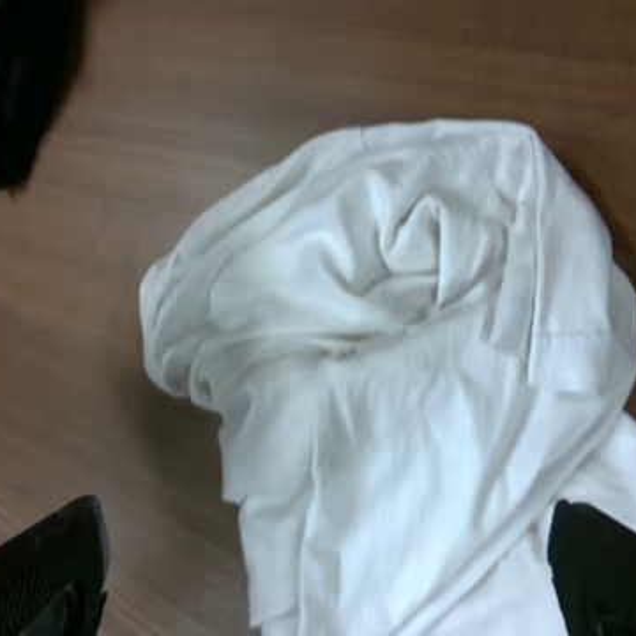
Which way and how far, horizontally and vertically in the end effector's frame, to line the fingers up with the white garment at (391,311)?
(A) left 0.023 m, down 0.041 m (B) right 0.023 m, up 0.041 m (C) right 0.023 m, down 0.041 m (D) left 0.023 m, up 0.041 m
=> (C) right 0.023 m, down 0.041 m
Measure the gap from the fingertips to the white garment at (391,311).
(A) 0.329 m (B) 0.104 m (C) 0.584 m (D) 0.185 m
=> (D) 0.185 m
